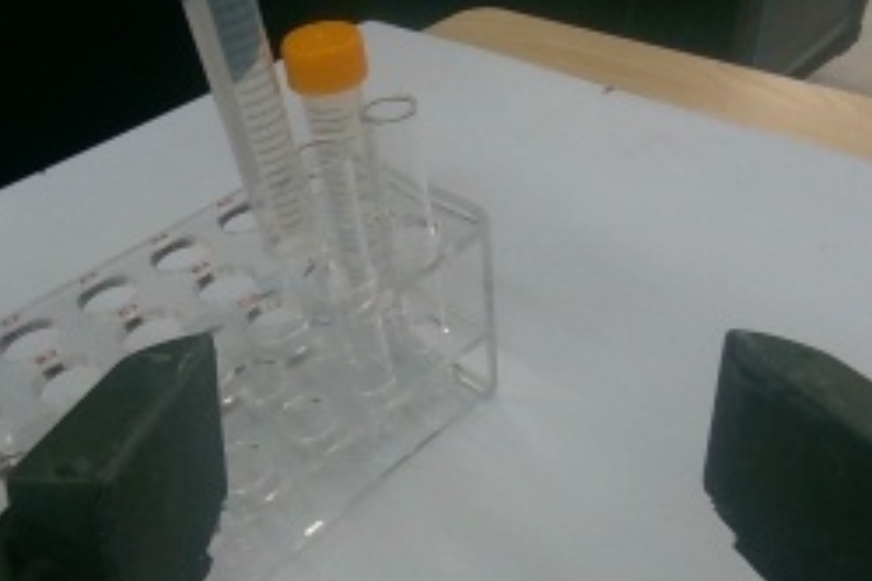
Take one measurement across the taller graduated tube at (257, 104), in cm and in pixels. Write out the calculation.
Actual span ≈ 1.5 cm
Opposite edges: (221, 116), (278, 98)
Span in the image = √((278 − 221)² + (116 − 98)²) = 60 px
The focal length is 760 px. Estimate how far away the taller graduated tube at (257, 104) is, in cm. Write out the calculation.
Depth = focal length × actual span / span in the image = 760 × 1.5 / 60 = 19.0 cm
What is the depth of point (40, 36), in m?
0.60
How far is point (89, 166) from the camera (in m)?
0.42
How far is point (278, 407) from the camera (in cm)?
19.8
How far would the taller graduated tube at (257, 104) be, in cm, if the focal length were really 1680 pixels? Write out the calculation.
Depth = focal length × actual span / span in the image = 1680 × 1.5 / 60 = 42.0 cm
